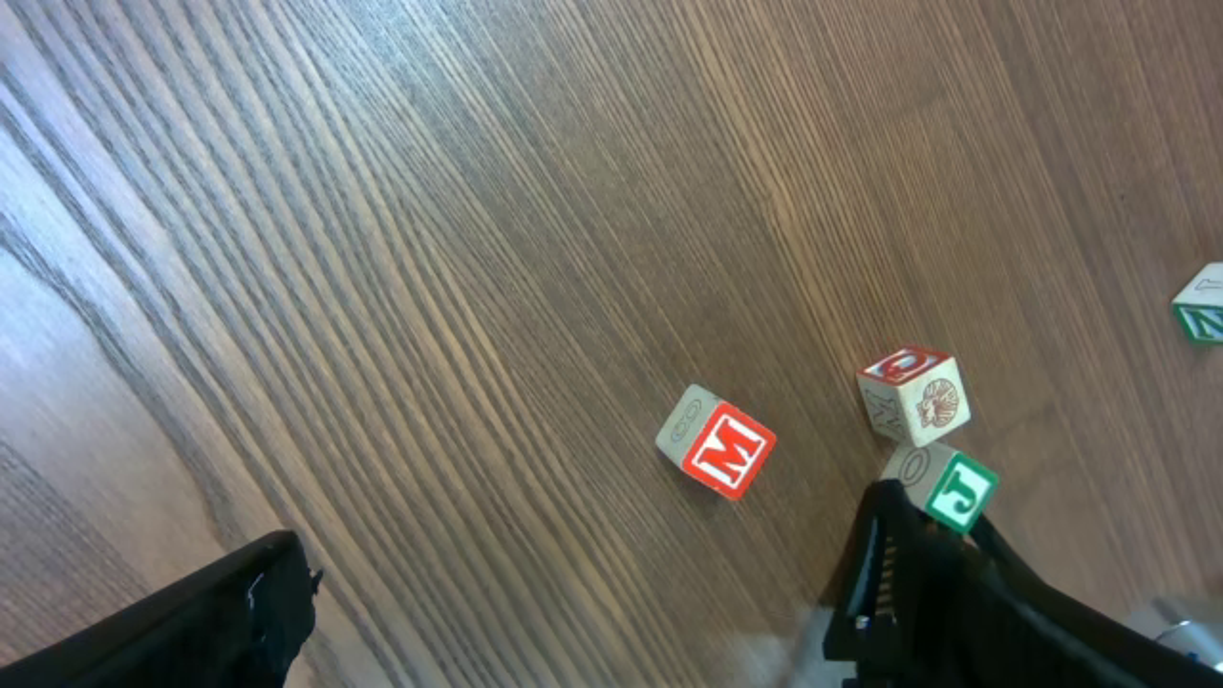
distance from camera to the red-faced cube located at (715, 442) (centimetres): 23.3
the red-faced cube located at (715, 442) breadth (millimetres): 39
